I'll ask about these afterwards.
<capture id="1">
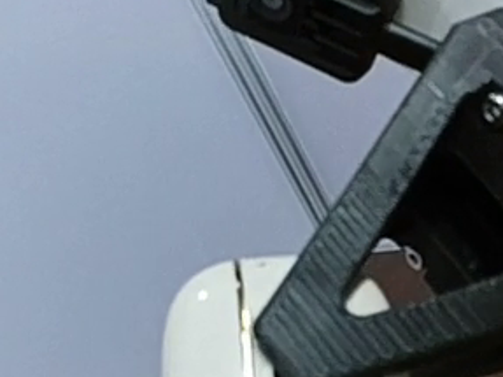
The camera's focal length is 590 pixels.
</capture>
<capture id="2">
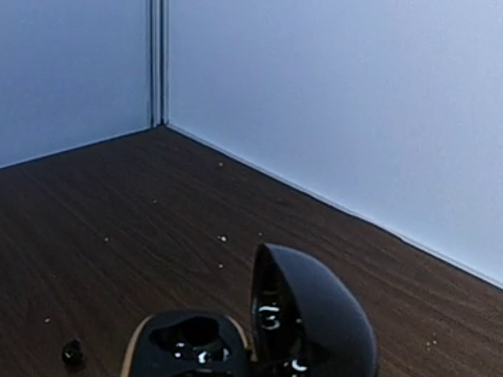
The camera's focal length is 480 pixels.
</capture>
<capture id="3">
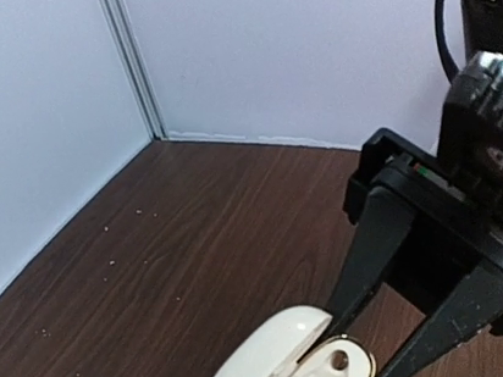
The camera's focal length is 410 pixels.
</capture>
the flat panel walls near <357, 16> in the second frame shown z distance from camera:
60.3 cm
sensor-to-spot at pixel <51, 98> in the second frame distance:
79.1 cm
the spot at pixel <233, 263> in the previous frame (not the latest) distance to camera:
54.9 cm
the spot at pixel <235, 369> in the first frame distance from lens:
9.3 cm
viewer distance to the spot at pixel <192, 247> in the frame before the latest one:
57.2 cm
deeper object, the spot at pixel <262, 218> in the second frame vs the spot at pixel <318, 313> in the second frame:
the spot at pixel <262, 218> in the second frame
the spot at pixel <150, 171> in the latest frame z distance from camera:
73.9 cm
